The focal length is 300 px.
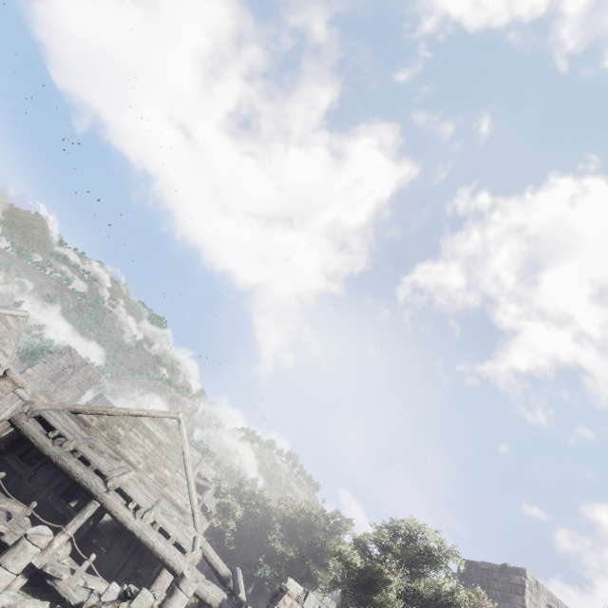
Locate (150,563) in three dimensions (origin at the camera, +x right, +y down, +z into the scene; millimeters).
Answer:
(-11379, 19271, 22547)

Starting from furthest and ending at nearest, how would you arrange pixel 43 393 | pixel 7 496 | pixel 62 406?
pixel 43 393
pixel 62 406
pixel 7 496

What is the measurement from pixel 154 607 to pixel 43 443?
22.9ft

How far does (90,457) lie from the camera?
11867 mm

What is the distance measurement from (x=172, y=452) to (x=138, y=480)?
5.65ft

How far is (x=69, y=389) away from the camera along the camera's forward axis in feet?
125

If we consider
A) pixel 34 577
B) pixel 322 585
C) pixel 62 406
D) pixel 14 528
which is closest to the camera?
pixel 14 528

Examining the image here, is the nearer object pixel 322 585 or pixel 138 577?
pixel 138 577

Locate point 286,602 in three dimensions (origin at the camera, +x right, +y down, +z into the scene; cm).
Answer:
(-59, 1004, 1022)

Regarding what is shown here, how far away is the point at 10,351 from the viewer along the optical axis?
2691 centimetres

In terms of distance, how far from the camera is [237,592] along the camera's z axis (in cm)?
1164

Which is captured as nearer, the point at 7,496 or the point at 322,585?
the point at 7,496

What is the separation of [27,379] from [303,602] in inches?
1671

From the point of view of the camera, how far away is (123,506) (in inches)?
448

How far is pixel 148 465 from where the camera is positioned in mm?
14227

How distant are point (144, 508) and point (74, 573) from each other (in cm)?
246

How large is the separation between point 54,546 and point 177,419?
6.23m

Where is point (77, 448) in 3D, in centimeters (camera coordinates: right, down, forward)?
(-882, 564, 1183)

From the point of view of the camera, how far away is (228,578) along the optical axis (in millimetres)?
13203

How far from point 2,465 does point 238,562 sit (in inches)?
770

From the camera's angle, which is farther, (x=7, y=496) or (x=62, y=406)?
(x=62, y=406)

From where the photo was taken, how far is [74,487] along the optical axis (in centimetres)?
1430

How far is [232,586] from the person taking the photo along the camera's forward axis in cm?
1311
